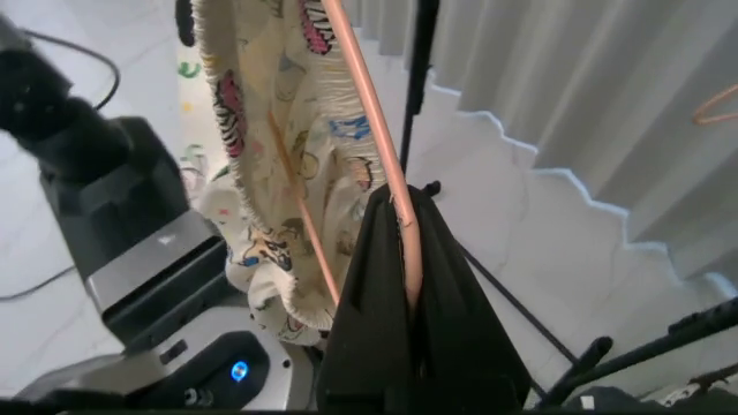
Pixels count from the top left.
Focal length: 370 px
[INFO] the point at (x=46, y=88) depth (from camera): 0.383 metres.
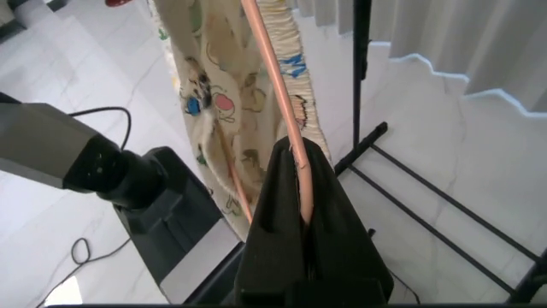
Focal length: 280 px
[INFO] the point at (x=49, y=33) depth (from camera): 2.607 metres.
